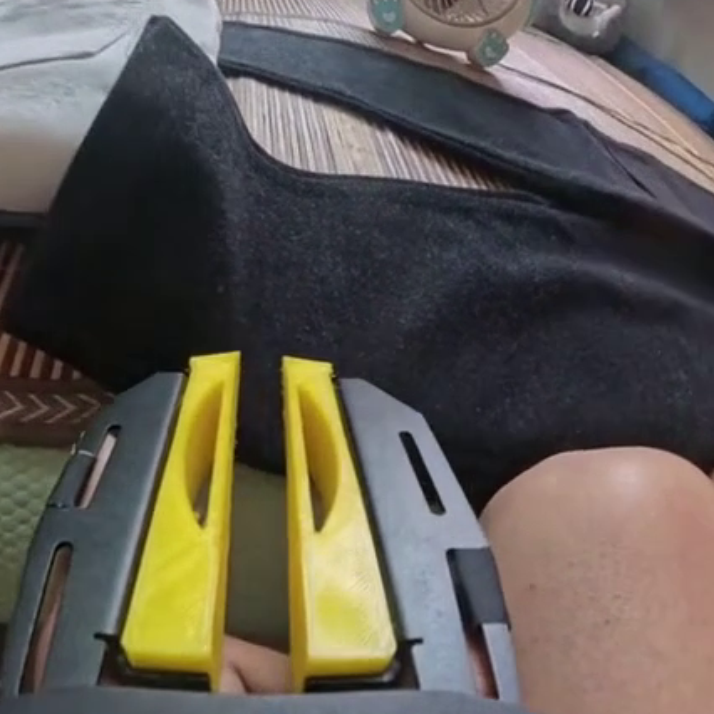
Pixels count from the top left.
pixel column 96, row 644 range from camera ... 2.1 inches
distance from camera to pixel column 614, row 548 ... 7.0 inches
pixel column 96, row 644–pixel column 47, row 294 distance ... 7.0 inches
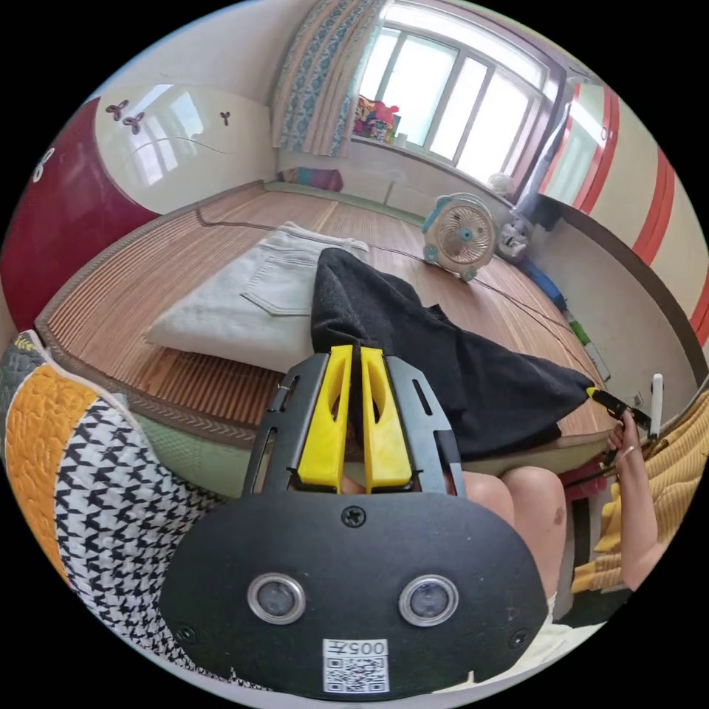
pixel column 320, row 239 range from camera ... 17.7 inches
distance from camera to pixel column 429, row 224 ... 28.6 inches
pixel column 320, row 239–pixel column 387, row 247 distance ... 18.1 inches
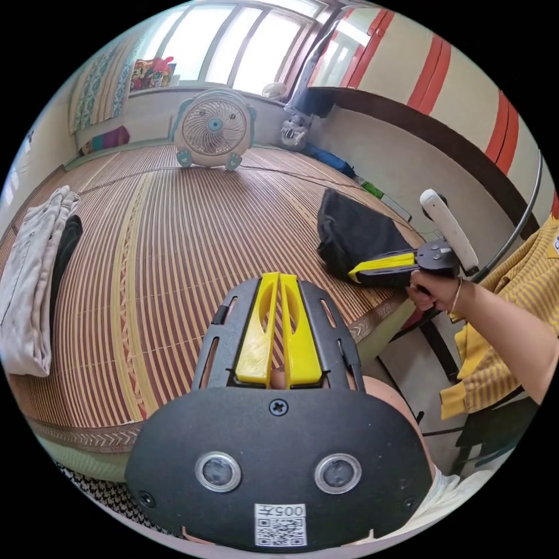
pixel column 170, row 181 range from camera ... 15.9 inches
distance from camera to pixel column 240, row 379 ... 2.4 inches
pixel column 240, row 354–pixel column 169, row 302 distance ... 8.0 inches
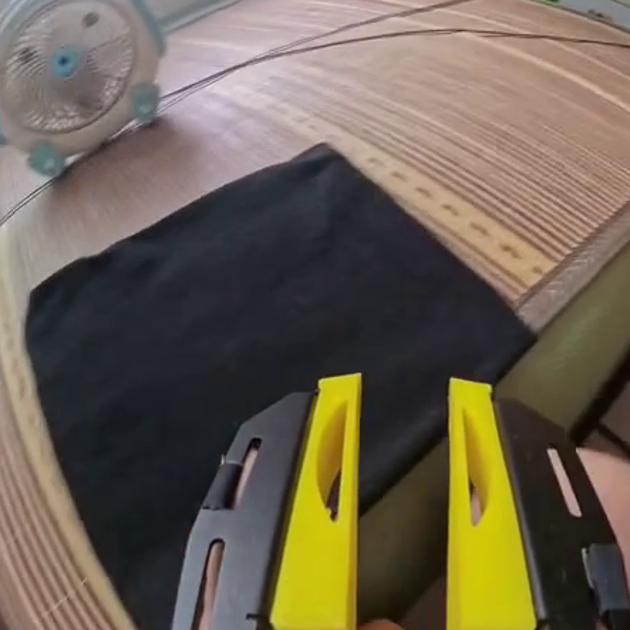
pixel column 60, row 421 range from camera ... 14.1 inches
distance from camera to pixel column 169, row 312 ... 15.8 inches
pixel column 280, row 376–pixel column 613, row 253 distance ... 14.3 inches
